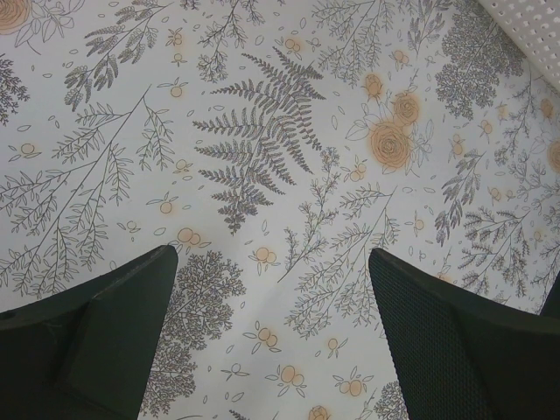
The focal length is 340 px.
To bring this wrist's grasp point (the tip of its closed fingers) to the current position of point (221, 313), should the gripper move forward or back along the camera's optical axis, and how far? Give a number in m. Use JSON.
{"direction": "forward", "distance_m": 0.103}

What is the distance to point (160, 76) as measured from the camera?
0.255 meters

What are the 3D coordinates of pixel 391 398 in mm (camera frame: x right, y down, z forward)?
(100, 157, 287)

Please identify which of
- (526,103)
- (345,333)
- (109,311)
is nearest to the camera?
(109,311)

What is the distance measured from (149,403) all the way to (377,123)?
287 mm

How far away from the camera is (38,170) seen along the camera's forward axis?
22.6 centimetres

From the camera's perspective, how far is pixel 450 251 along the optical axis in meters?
0.318

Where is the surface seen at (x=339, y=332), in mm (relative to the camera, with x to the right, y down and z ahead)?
(54, 97, 279)

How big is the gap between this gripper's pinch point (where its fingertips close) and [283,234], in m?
0.123

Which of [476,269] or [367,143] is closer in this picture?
[367,143]

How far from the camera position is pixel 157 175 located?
0.248 m

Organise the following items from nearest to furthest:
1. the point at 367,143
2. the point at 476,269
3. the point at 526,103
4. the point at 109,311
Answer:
the point at 109,311
the point at 367,143
the point at 476,269
the point at 526,103

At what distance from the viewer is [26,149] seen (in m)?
0.225

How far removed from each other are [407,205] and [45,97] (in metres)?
0.296

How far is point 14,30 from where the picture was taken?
0.754 ft

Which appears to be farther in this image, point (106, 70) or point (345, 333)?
point (345, 333)

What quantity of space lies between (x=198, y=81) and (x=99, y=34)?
7.6 cm

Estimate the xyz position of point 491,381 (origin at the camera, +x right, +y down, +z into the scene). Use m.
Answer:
(0.042, 0.032, 0.065)

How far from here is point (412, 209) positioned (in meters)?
0.310

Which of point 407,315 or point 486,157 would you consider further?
point 486,157

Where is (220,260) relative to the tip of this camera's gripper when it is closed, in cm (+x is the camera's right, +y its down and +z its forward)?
(-3.8, 1.7, 10.6)

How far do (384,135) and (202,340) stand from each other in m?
0.230

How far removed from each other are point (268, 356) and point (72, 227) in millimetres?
168

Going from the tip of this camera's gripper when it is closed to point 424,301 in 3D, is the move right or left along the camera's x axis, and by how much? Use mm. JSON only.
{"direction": "right", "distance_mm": 43}

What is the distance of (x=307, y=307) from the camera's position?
0.273m

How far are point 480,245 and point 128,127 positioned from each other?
33.1 cm

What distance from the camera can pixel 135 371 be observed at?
10.9 centimetres
